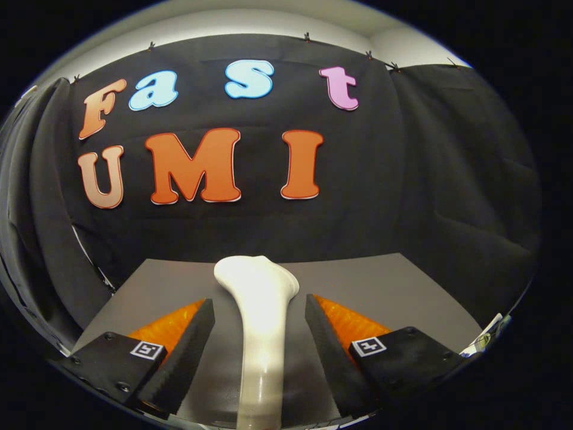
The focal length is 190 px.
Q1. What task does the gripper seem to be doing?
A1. Reaching to grasp a white object

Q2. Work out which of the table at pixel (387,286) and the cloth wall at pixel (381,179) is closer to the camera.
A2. table

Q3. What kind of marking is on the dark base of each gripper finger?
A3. A black-and-white square marker

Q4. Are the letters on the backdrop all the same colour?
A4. No, they come in different colours, including orange, blue and pink.

